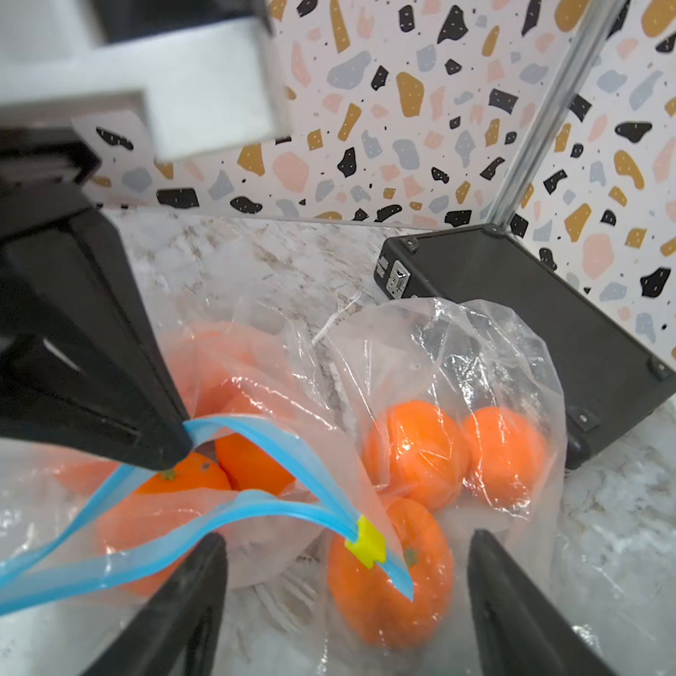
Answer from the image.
Q: in the gripper's frame, how should the end effector translate to align with the orange @ 391,621?
A: left: 2.3 cm / down: 13.2 cm B: left: 2.3 cm / up: 13.2 cm C: right: 2.3 cm / down: 13.2 cm D: right: 2.3 cm / up: 13.2 cm
C
Where does the black case @ 466,263 sit, left or right, with respect to the gripper?
A: right B: left
A
Please tell me the depth of the orange @ 391,621 as seen from the camera.
A: 11.0 cm B: 20.4 cm
B
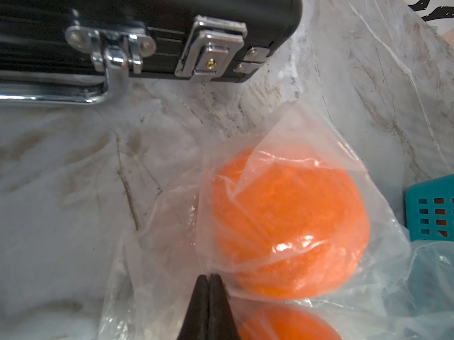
Q: in the gripper's frame, how should the end effector translate to align with the chrome handle @ 6,92?
A: right: 9.5 cm / up: 8.1 cm B: left: 9.5 cm / down: 8.1 cm C: right: 9.5 cm / down: 8.1 cm D: left: 9.5 cm / up: 8.1 cm
D
Please tell me the depth of the chrome handle @ 6,92 as seen from the camera.
A: 13.1 cm B: 8.9 cm
B
